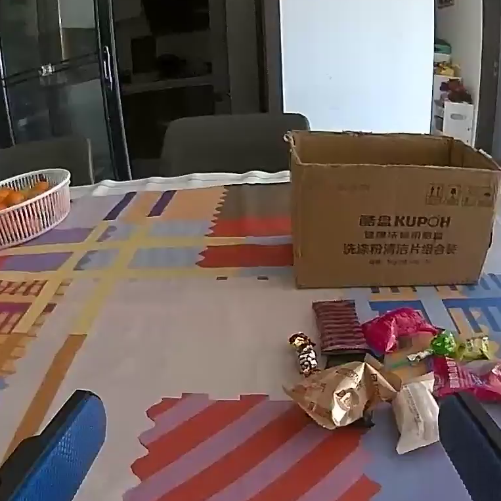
Q1. How long is the gold wrapper at (336,396) in actual size?
A1. Roughly 65 millimetres.

Q2. Tell me the distance between the brown cardboard box at (383,210) and the gold wrapper at (336,396).
A2. I'd say 219 millimetres.

Q3. I want to know how far the white oblong snack packet at (416,412) is from the camera.
A3. 280 millimetres.

